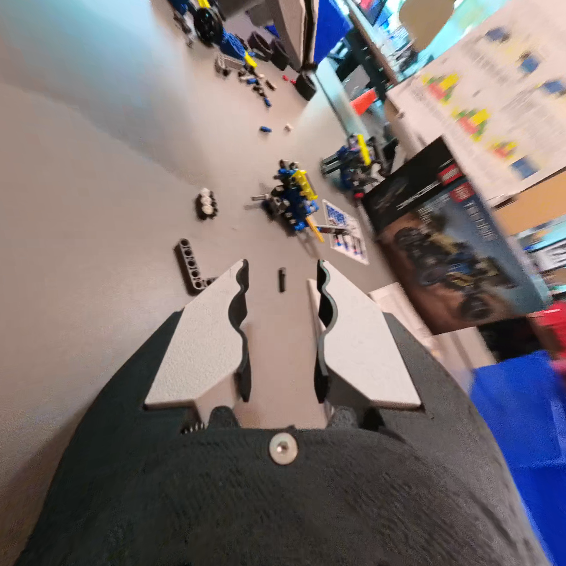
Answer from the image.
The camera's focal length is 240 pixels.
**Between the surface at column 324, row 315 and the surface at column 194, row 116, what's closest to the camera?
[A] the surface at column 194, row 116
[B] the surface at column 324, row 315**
B

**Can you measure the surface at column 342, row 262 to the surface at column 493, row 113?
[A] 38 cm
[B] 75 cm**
A

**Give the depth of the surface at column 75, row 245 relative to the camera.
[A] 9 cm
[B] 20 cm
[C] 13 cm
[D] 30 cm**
C

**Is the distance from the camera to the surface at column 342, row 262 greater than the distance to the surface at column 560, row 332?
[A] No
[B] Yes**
A

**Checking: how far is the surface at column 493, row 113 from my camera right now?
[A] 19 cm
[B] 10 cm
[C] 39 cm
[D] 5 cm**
C

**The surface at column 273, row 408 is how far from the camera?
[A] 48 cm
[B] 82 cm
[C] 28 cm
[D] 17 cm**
D

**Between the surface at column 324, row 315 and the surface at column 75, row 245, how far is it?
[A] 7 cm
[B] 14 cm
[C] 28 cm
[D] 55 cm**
B

